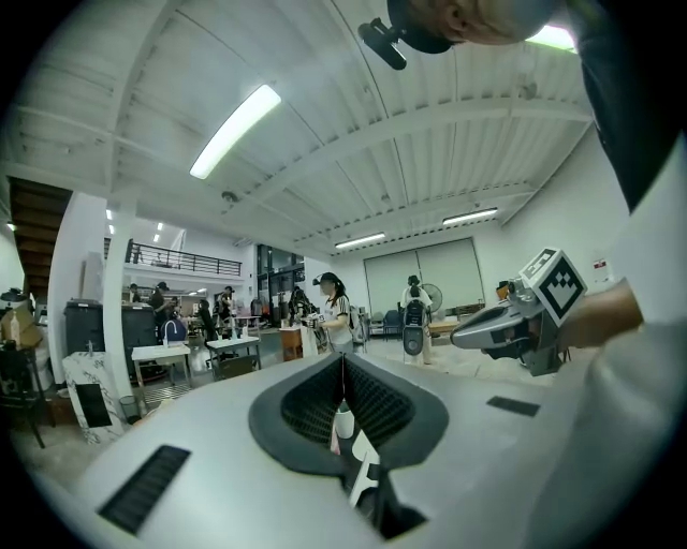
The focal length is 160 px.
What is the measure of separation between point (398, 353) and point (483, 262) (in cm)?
361.2

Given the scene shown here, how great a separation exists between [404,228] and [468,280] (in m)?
2.501

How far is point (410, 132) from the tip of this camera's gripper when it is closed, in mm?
1925

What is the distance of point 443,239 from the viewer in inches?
170.95

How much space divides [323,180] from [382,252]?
330.2 centimetres

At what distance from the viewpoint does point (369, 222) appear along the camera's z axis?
3.361m

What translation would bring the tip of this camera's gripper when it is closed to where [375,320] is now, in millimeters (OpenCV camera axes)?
(998, 1382, 4775)

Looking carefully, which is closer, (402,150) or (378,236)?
(402,150)

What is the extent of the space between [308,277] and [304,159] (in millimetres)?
4122

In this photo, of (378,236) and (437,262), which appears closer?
(378,236)

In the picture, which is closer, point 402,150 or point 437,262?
point 402,150

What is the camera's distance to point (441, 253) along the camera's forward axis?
4.446 metres

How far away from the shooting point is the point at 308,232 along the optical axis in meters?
3.734

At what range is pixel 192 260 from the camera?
4515mm

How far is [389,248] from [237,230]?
4.070m

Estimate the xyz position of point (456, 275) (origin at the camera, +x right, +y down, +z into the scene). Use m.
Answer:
(3.379, 0.028, 4.241)

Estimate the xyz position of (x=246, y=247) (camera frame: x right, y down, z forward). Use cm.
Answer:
(-348.7, -97.8, 533.4)

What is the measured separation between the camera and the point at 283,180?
1782mm

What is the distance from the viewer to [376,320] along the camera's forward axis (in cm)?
487.0

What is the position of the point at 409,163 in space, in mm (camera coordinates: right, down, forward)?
(901, -1499, 1853)

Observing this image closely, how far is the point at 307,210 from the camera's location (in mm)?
2841

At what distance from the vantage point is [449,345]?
3.064m

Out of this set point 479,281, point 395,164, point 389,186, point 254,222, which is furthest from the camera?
point 479,281

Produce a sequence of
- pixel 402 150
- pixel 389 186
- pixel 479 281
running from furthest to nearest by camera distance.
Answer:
pixel 479 281
pixel 389 186
pixel 402 150

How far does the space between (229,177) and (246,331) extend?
7.734 ft

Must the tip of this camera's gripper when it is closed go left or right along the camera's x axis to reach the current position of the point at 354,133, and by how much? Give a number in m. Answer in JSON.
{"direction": "right", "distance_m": 0.116}

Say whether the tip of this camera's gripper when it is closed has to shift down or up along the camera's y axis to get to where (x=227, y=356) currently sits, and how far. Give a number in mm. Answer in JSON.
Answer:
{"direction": "down", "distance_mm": 1374}
